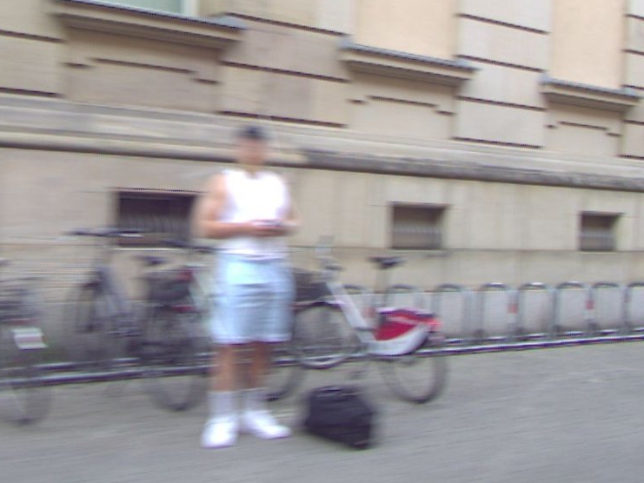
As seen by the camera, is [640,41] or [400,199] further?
[640,41]

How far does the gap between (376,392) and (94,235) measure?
8.54 feet

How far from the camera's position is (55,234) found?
693 centimetres

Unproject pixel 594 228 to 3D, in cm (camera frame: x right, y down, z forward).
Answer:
(353, -17, 1241)

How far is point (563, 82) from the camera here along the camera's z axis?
11733 mm

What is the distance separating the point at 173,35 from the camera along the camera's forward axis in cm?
789

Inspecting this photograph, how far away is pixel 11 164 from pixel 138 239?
4.75 feet

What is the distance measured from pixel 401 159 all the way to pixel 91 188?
3.82m

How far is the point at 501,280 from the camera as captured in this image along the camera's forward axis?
9.79m

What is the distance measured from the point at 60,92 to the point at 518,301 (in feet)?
20.6

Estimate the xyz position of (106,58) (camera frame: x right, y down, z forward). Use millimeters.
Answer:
(-1948, -1595, 7531)

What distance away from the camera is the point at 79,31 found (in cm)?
726

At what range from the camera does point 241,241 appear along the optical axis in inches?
206

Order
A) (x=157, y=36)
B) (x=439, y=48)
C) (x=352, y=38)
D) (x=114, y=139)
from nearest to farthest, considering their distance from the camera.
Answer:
(x=114, y=139)
(x=157, y=36)
(x=352, y=38)
(x=439, y=48)

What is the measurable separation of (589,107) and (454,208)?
3251 millimetres

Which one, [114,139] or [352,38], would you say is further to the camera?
[352,38]

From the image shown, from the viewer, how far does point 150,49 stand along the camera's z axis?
7.75m

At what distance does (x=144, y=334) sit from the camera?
6.06 metres

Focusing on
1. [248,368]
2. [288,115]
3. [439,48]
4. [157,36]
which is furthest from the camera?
[439,48]

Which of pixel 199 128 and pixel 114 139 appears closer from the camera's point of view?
pixel 114 139

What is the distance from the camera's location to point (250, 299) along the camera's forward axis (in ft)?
17.3

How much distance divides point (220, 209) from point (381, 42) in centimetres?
512

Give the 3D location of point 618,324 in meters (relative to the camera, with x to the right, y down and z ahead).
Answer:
(3.47, 0.96, 11.27)
